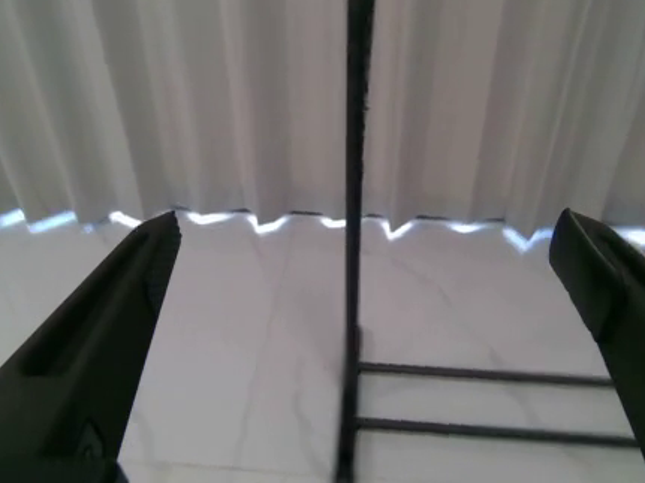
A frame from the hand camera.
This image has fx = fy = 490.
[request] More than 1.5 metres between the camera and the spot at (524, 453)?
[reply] No
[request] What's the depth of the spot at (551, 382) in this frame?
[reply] 1.03 metres
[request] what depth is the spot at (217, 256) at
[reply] 1.43 metres
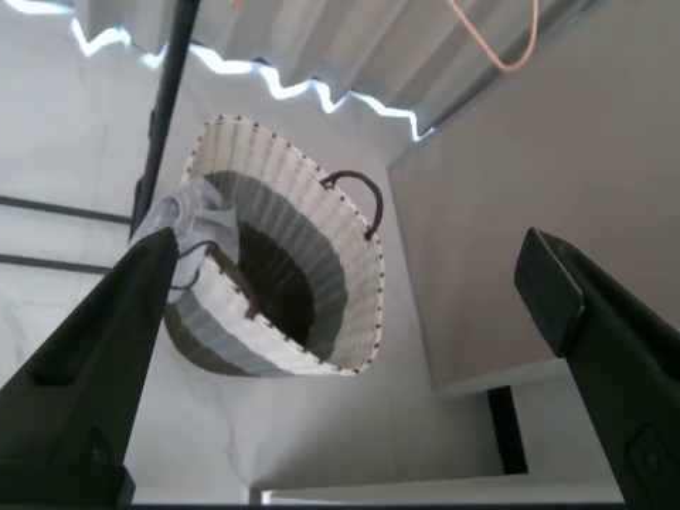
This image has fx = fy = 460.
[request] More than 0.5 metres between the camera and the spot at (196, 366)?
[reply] Yes
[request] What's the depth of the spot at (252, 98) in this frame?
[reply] 1.49 metres
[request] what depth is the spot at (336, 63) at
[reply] 1.54 metres
